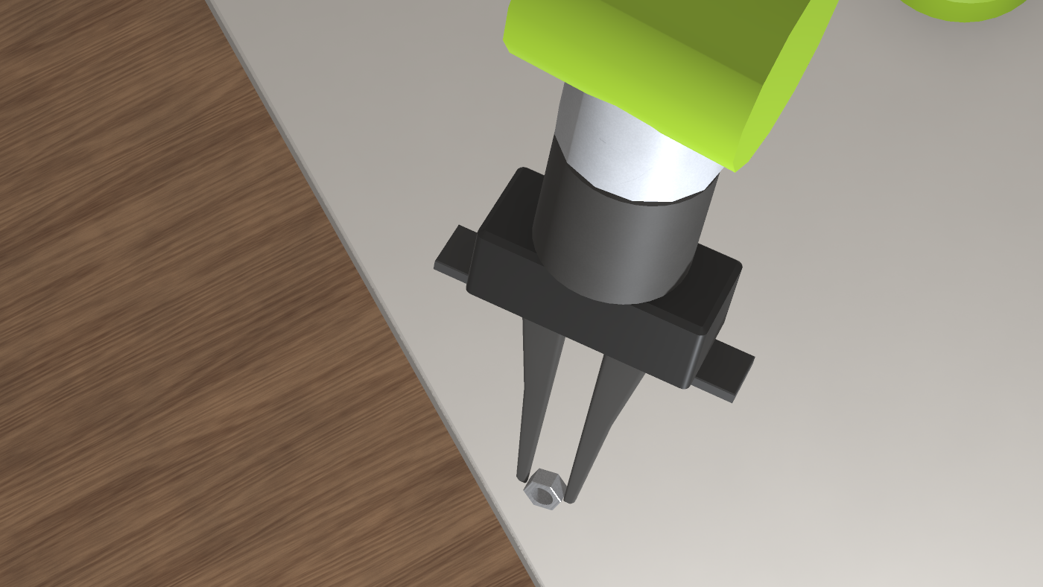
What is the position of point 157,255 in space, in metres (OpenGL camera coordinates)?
(-0.304, 0.031, -2.221)

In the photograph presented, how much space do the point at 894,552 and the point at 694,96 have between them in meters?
0.643

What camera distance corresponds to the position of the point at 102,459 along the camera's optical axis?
216.4 cm

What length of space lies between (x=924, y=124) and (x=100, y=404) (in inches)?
33.75

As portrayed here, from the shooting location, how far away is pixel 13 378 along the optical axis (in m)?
2.188

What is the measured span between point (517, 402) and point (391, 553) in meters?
0.630

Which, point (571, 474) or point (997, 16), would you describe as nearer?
point (571, 474)

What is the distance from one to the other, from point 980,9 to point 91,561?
91.5 cm

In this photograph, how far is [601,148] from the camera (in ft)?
3.174

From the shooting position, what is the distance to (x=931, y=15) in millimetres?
1600

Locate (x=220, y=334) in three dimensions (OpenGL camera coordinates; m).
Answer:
(-0.249, -0.034, -2.198)

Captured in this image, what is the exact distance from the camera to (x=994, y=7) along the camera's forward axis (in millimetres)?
1587

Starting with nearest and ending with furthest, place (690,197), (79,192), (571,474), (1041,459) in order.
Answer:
(690,197), (571,474), (1041,459), (79,192)

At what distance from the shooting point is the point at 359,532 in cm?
214.2

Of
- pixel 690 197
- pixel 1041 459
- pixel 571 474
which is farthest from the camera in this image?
pixel 1041 459

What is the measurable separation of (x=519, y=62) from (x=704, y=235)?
156 millimetres

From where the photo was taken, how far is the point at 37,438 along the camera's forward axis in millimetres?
2171

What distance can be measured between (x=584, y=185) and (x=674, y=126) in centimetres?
6.7

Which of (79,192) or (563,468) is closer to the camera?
(563,468)

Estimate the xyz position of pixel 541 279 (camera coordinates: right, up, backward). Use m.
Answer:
(0.008, 0.005, -1.048)

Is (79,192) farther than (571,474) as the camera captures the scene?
Yes

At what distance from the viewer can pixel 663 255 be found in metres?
1.010

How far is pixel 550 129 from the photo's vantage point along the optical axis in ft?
5.204
